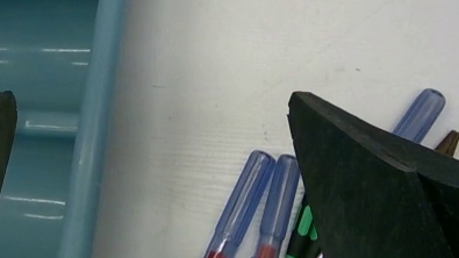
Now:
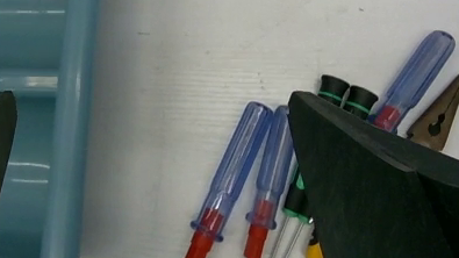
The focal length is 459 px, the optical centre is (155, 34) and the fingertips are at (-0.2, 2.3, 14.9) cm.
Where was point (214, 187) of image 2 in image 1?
[219, 230]
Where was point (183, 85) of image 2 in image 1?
[193, 135]
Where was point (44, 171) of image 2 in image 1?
[60, 207]
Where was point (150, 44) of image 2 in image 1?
[164, 96]
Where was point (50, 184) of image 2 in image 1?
[65, 216]
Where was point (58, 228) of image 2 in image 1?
[70, 255]
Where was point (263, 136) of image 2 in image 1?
[265, 184]
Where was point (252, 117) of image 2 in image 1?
[256, 163]
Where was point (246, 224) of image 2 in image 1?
out of view
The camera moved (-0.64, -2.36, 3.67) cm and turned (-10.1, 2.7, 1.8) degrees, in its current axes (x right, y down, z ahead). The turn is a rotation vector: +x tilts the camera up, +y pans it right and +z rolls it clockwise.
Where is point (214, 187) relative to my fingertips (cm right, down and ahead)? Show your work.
Match in image 1: (219, 230)
Lens distortion: small
With the camera's turn undone = (219, 230) rotated by (10.1, -2.7, -1.8) degrees = (199, 138)
Shift in y = 138 - 187 = -49 px
Pixels from centre = 138 - 34 = 104 px
Depth = (focal length · move down - pixels from centre · move ahead) / shift = (459 · (-2.36) - 104 · 3.67) / (-49) = (-1083.24 - 381.68) / (-49) = -1464.92 / (-49) = 29.9 cm
Right of the camera = (x - centre x) · depth / focal length = (214 - 155) · 29.9 / 459 = 3.8 cm
Down from the camera = (y - centre y) · depth / focal length = (187 - 34) · 29.9 / 459 = 10.0 cm
Offset = (right, down, depth) - fingertips = (3.8, 10.0, 29.9) - (-0.2, 2.3, 14.9) = (4.0, 7.7, 15.0) cm
Between the fingers? no
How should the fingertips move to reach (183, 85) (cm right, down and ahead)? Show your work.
Match in image 1: (193, 135)
Lens distortion: small
With the camera's turn undone = (193, 135) rotated by (10.1, -2.7, -1.8) degrees = (172, 51)
Shift in y = 51 - 85 = -34 px
Pixels from centre = 51 - 34 = 17 px
Depth = (focal length · move down - pixels from centre · move ahead) / shift = (459 · (-2.36) - 17 · 3.67) / (-34) = (-1083.24 - 62.39) / (-34) = -1145.63 / (-34) = 33.7 cm
Right of the camera = (x - centre x) · depth / focal length = (183 - 155) · 33.7 / 459 = 2.1 cm
Down from the camera = (y - centre y) · depth / focal length = (85 - 34) · 33.7 / 459 = 3.7 cm
Offset = (right, down, depth) - fingertips = (2.1, 3.7, 33.7) - (-0.2, 2.3, 14.9) = (2.3, 1.4, 18.8) cm
Between the fingers? no
